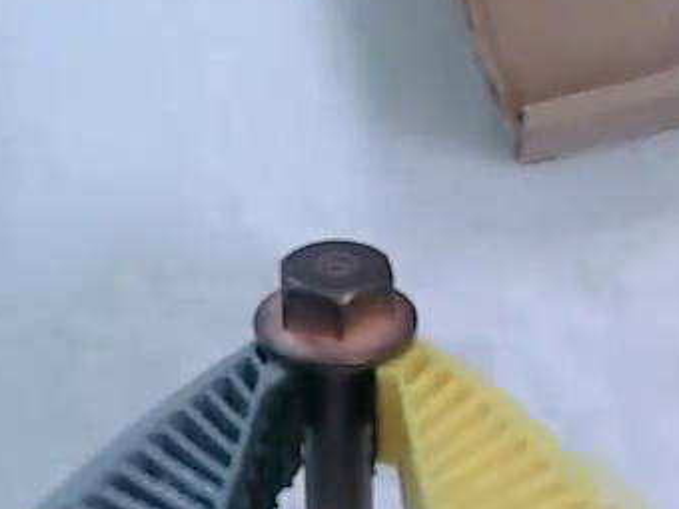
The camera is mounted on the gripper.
Need the farther of the spot at pixel [6, 126] and the copper bolt at [334, 300] from the camera.
the spot at pixel [6, 126]

Determine whether the spot at pixel [22, 504] is positioned farther from the camera than the spot at pixel [500, 416].
yes

How far does the camera sit from the spot at pixel [298, 46], in centimeters?
about 21.6 cm

